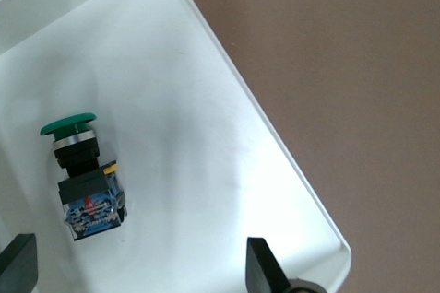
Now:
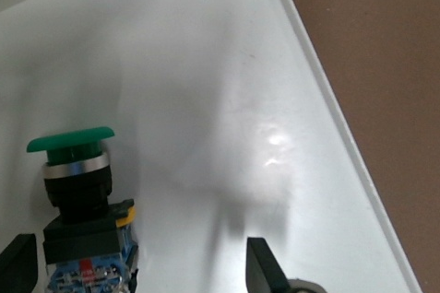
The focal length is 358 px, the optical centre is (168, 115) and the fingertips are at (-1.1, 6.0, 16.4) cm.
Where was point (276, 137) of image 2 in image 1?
[204, 105]
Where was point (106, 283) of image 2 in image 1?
[103, 211]
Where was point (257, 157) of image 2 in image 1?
[194, 119]
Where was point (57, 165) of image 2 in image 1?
[60, 139]
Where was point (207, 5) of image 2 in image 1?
[146, 24]
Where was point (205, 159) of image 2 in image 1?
[159, 126]
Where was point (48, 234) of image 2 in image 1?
[61, 186]
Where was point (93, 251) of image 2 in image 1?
[91, 191]
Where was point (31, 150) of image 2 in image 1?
[43, 134]
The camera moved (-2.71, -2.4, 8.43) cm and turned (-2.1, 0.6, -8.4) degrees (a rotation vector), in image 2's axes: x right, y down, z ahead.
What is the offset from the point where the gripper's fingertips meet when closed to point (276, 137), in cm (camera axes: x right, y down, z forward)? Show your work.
Match in image 1: (204, 105)
Lens distortion: small
With the camera's turn undone = (204, 105) rotated by (2.1, -0.6, 8.4) degrees = (202, 97)
Disparity in x = 202 - 276 = -74 px
Pixels from centre = 202 - 168 = 34 px
Depth = (focal length × move right - pixels from centre × move ahead) / disparity = (358 × (-2.71) - 34 × 8.43) / (-74) = (-970.18 - 286.62) / (-74) = -1256.8 / (-74) = 17.0 cm
Right of the camera = (x - centre x) × depth / focal length = (276 - 168) × 17.0 / 358 = 5.1 cm
Down from the camera = (y - centre y) × depth / focal length = (137 - 115) × 17.0 / 358 = 1.0 cm
From the fingertips = (right, down, depth) - fingertips = (5.1, 1.0, 17.0) - (-1.1, 6.0, 16.4) = (6.2, -5.0, 0.6) cm
Would the fingertips close on that exact spot? no
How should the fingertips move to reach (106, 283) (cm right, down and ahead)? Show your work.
Match in image 1: (103, 211)
Lens distortion: small
With the camera's turn undone = (103, 211) rotated by (2.1, -0.6, 8.4) degrees = (87, 187)
Disparity in y = 187 - 283 = -96 px
Pixels from centre = 187 - 115 = 72 px
Depth = (focal length × move down - pixels from centre × move ahead) / disparity = (358 × (-2.4) - 72 × 8.43) / (-96) = (-859.2 - 606.96) / (-96) = -1466.16 / (-96) = 15.3 cm
Right of the camera = (x - centre x) × depth / focal length = (106 - 168) × 15.3 / 358 = -2.6 cm
Down from the camera = (y - centre y) × depth / focal length = (283 - 115) × 15.3 / 358 = 7.2 cm
From the fingertips = (right, down, depth) - fingertips = (-2.6, 7.2, 15.3) - (-1.1, 6.0, 16.4) = (-1.5, 1.2, -1.1) cm
Would the fingertips close on that exact spot? maybe
